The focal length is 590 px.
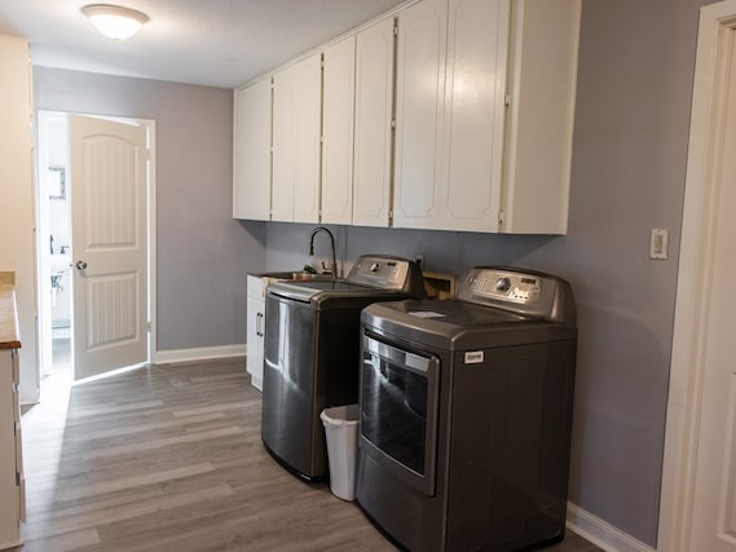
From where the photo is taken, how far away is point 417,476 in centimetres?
226

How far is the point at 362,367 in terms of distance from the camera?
2600 mm

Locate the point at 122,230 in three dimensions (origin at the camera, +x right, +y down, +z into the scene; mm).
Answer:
(-2017, -371, 4843)

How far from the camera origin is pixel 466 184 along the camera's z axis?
2.62 metres

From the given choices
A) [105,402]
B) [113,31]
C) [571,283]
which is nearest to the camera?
[571,283]

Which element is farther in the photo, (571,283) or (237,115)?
(237,115)

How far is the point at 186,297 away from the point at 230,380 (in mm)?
1012

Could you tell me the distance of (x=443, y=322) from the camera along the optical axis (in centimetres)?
222

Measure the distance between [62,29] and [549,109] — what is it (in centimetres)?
293

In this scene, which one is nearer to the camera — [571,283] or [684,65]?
[684,65]

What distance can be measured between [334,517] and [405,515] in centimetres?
46

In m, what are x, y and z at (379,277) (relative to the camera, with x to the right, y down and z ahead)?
(0.07, 0.01, 3.34)

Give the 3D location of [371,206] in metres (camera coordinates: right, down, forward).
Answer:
(0.02, -0.39, 3.29)

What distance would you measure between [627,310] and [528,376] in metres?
0.48

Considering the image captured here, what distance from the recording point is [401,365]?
2314 mm

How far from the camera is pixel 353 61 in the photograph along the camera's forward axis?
3.40 m

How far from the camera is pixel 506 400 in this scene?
223 centimetres

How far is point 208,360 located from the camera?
5.38m

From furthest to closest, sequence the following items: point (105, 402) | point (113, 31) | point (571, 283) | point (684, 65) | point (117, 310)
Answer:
point (117, 310), point (105, 402), point (113, 31), point (571, 283), point (684, 65)

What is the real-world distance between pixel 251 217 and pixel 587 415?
11.0 ft

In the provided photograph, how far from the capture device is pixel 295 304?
2976 mm

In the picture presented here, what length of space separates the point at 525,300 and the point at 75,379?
3.63 metres
